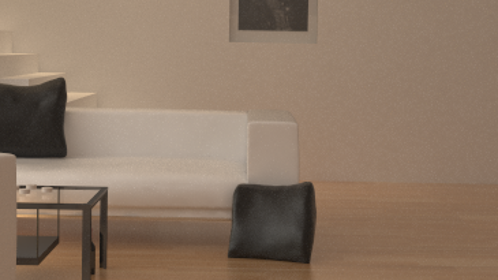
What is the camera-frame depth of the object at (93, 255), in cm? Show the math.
Edge pixels: (91, 235), (91, 276)
True size across the view ≈ 20.9 cm
Size in the image = 276 − 235 = 41 px
Focal length ≈ 1210 px
Distance = focal length × true size / size in the image = 1210 × 20.9 / 41 = 616.8 cm
